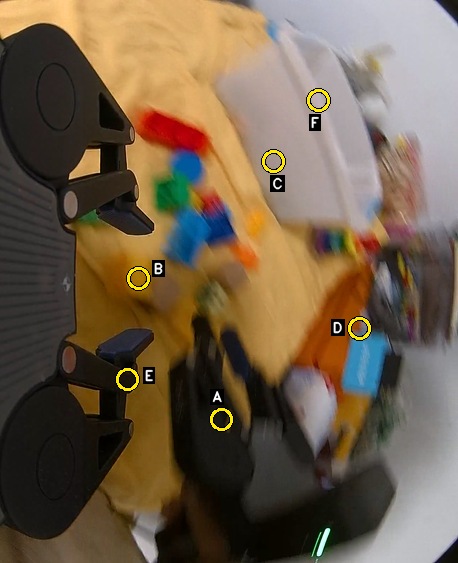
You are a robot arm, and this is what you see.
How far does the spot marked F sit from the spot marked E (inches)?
11.1
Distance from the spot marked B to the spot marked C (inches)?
9.0
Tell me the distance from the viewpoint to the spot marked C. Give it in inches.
11.9
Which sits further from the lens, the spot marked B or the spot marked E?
spot marked B
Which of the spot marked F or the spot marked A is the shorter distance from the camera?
spot marked A
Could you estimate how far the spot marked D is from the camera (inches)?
16.1
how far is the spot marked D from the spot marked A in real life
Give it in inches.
15.0
